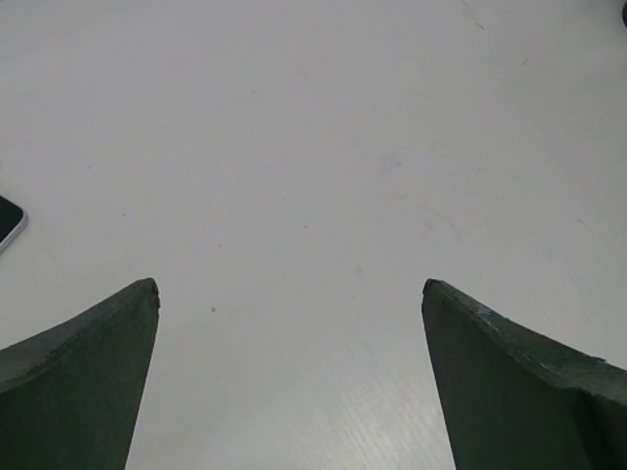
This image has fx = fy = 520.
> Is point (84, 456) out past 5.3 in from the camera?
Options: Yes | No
No
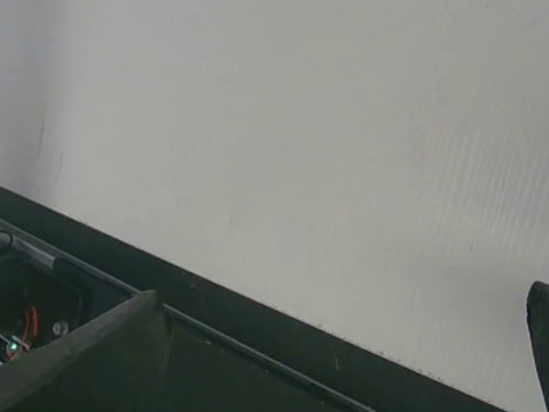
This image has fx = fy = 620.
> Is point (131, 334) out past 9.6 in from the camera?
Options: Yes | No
No
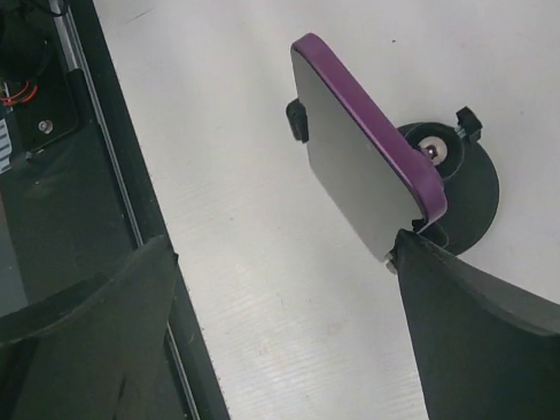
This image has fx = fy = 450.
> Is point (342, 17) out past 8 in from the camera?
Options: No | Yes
Yes
